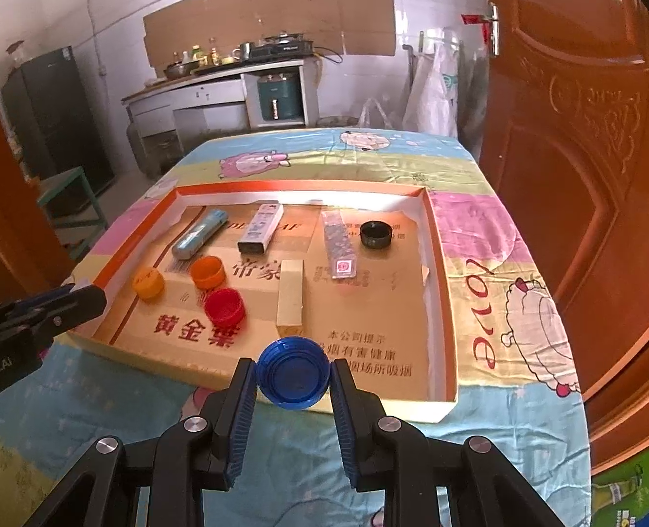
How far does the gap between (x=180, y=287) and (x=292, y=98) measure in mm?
1603

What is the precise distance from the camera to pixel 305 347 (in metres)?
0.122

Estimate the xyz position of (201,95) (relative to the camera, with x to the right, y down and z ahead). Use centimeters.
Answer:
(-66.9, -98.4, 142.1)

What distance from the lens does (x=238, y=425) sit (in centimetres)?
7.3

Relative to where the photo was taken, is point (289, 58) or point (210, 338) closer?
point (210, 338)

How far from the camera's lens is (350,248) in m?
0.238

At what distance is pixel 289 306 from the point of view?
20.3 centimetres

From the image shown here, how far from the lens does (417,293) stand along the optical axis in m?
0.230

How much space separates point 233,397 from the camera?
8.1 cm

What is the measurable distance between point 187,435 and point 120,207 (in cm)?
233.5

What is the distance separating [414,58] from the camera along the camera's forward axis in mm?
1542

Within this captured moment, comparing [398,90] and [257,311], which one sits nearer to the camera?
[257,311]

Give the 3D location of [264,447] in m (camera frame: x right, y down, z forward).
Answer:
(-0.033, 0.106, 0.149)

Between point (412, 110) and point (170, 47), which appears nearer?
point (412, 110)

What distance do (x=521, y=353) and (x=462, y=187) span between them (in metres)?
0.250

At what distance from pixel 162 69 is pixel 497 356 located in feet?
8.460

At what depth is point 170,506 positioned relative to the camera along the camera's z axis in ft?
0.125
